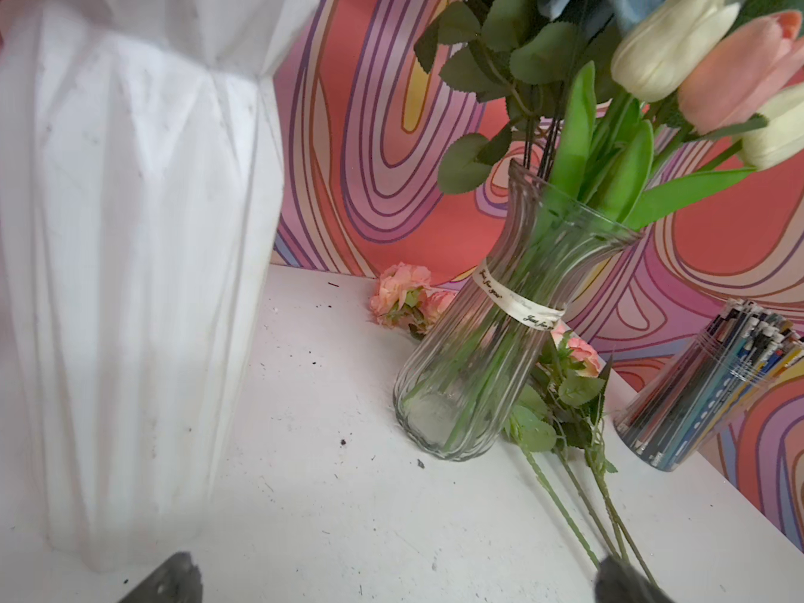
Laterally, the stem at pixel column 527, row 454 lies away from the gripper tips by 131 mm to the right.
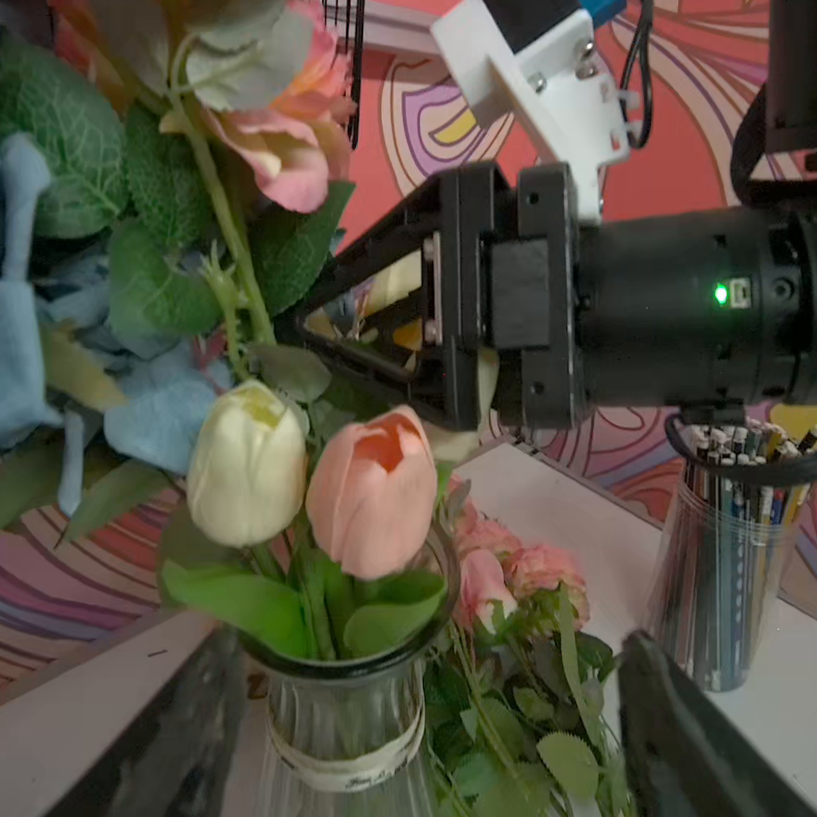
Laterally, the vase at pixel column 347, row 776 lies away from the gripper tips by 32 mm to the left.
